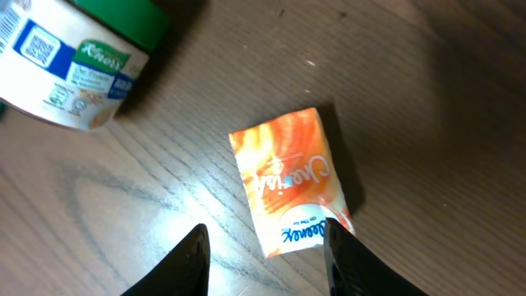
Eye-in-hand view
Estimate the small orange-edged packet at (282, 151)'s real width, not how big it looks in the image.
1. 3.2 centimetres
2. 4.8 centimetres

2.

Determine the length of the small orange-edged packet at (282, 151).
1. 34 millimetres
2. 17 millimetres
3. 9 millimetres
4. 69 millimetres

4.

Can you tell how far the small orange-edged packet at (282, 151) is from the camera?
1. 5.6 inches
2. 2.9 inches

1.

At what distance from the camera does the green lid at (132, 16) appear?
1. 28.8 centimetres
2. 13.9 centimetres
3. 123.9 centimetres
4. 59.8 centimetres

2.

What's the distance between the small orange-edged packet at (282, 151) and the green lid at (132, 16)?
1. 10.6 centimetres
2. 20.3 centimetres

1.

